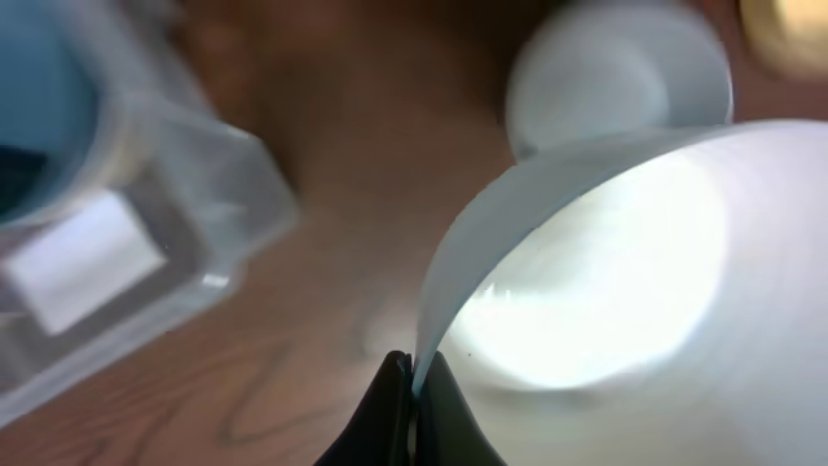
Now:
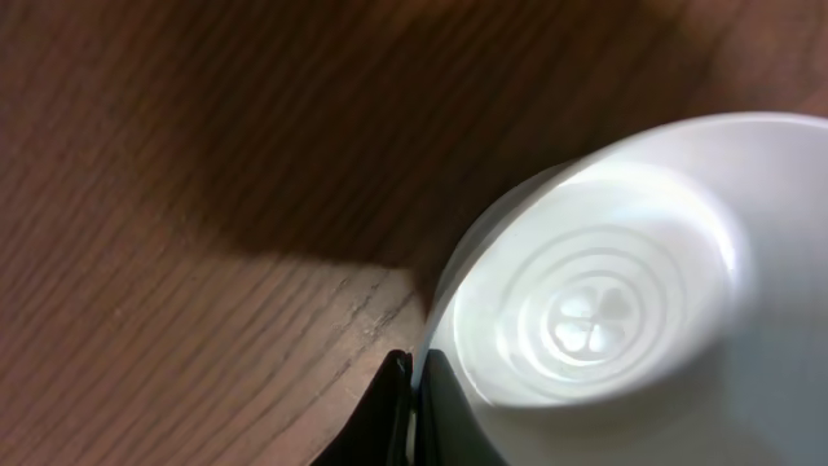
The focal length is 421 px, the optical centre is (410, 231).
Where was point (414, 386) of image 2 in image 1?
on the gripper
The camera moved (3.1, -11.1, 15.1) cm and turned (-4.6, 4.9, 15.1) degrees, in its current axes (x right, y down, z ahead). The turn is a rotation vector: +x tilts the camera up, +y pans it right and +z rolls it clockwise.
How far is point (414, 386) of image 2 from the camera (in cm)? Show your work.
Same point in image 1: it moves with the camera, so can't triangulate
Depth ≈ 8.2 cm
